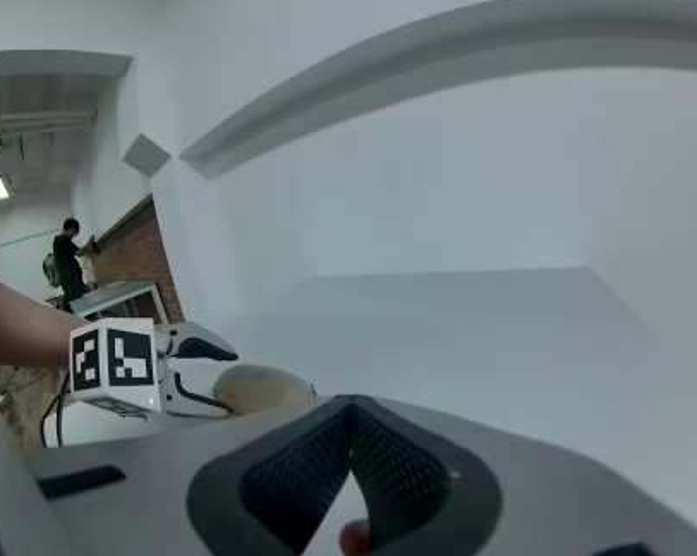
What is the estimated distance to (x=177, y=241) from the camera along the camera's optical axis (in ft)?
4.398

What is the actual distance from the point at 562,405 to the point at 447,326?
0.889ft

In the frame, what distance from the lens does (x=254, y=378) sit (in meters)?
0.338

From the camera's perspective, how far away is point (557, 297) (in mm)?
507

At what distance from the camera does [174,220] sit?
4.276ft

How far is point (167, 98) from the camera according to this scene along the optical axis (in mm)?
1071

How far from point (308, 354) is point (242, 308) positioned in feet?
3.723

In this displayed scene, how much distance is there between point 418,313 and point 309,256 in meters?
0.638

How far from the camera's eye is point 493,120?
0.626 metres

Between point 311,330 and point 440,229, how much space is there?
522 mm

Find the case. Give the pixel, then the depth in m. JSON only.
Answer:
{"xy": [273, 385], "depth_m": 0.329}

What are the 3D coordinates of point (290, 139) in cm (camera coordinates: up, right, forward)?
(56.9, -23.8, 97.3)

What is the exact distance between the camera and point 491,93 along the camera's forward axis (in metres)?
0.600

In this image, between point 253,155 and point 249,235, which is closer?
point 253,155

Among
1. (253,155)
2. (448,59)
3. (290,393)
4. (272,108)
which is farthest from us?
(253,155)

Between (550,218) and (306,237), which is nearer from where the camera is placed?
(550,218)

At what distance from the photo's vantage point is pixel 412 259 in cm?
88.9

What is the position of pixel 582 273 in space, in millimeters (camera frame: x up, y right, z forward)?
(7, 664, 585)
